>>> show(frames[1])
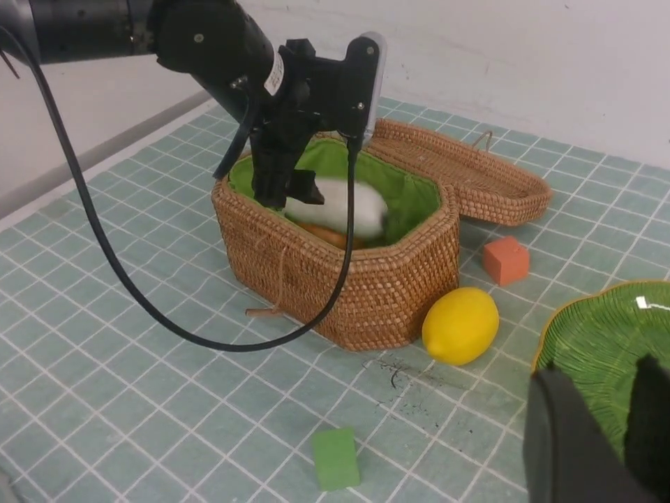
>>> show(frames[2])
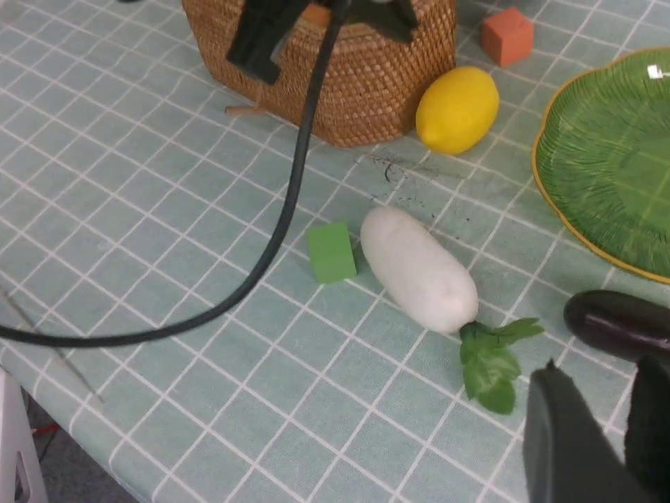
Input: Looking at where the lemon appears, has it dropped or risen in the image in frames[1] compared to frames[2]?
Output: dropped
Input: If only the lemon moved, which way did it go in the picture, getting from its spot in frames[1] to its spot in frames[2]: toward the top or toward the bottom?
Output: toward the top
